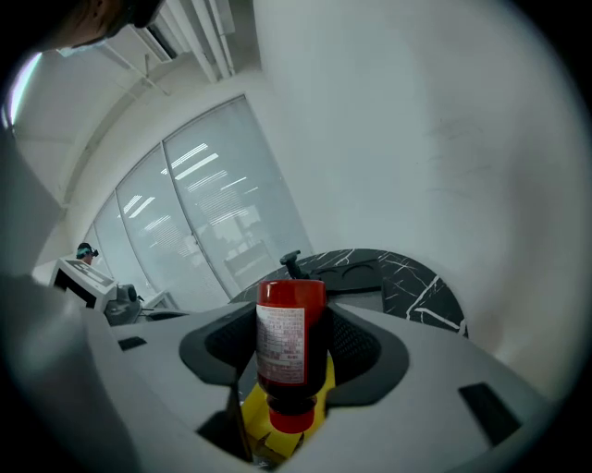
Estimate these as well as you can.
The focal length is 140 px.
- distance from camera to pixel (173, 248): 1.335m.
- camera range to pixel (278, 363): 0.071m.
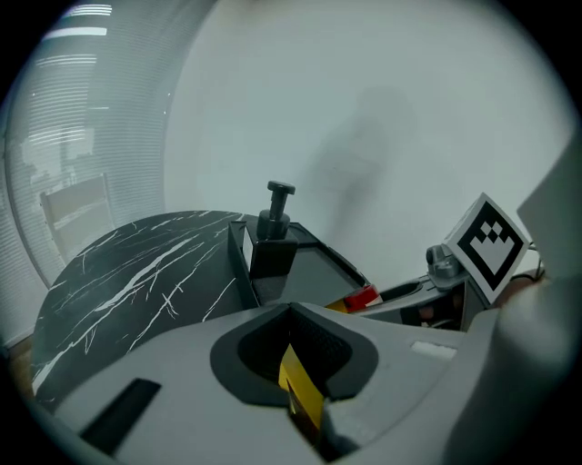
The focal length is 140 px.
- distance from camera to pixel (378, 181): 0.436m.
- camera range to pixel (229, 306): 0.210m.
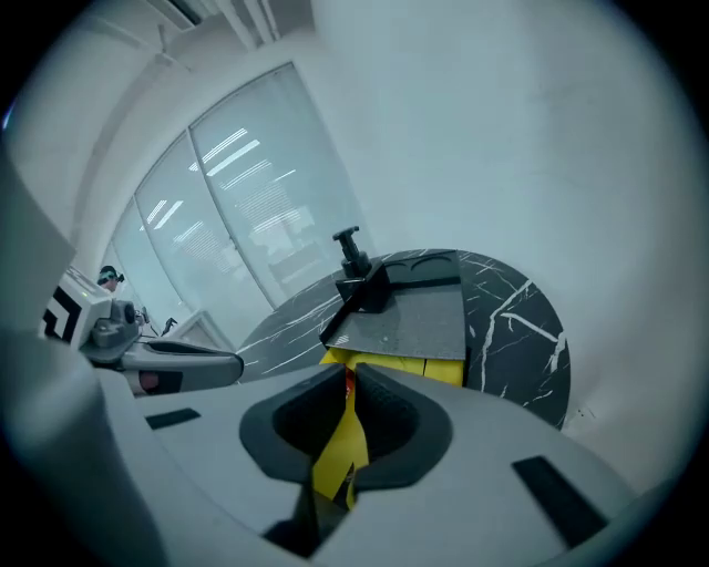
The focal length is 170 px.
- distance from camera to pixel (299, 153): 1.047m.
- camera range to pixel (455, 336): 0.173m.
